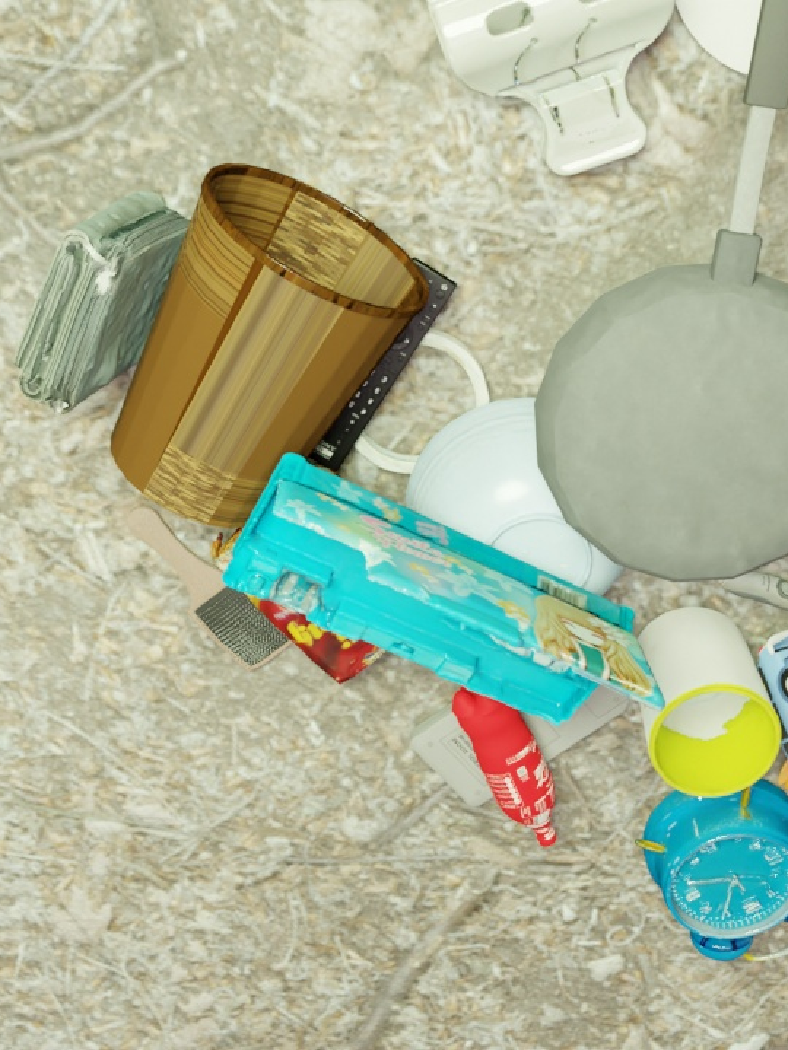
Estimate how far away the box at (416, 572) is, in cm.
74.2
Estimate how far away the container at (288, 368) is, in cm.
75.1
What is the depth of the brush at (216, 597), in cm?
86.8
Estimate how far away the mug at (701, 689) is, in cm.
87.1
